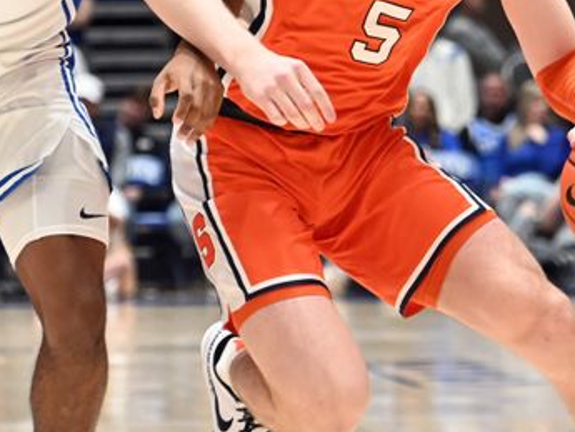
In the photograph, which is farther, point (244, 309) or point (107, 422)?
point (107, 422)

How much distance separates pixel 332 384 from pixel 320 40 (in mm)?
777

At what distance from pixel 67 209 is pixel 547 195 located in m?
9.50

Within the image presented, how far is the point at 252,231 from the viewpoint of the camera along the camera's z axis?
4.69 metres

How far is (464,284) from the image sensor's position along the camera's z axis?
464 cm

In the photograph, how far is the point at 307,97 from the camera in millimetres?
4021

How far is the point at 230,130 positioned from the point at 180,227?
9.51 metres

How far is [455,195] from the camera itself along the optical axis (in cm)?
481

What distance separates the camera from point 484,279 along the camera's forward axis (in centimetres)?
462

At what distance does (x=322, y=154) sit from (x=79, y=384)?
2.51 ft

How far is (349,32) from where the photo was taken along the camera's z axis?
15.4ft

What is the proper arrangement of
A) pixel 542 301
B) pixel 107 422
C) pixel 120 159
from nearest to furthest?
pixel 542 301 → pixel 107 422 → pixel 120 159

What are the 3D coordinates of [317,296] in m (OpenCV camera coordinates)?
(0.07, 0.18, 4.66)

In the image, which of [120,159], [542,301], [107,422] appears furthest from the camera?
[120,159]

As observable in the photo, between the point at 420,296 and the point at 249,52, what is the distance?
88 centimetres

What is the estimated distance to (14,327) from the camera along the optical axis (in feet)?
39.5

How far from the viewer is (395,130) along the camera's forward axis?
496 cm

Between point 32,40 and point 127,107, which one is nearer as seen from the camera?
point 32,40

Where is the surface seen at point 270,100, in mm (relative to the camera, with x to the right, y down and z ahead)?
(-32, -223, 4046)

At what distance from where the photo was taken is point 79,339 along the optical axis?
4752 millimetres

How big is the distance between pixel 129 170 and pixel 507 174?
2.61m

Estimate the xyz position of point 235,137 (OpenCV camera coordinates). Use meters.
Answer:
(-0.12, -0.18, 4.83)
